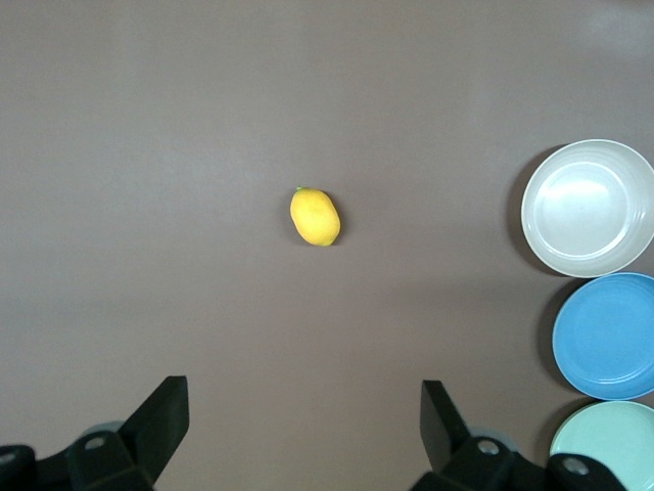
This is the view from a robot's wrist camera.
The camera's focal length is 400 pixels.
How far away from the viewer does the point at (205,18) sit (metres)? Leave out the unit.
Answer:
0.573
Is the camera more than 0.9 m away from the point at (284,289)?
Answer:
no
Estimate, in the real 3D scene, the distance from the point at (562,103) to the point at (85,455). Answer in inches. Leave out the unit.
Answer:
26.4
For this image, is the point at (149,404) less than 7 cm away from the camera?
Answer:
no
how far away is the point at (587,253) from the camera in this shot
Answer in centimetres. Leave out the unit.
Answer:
58.6
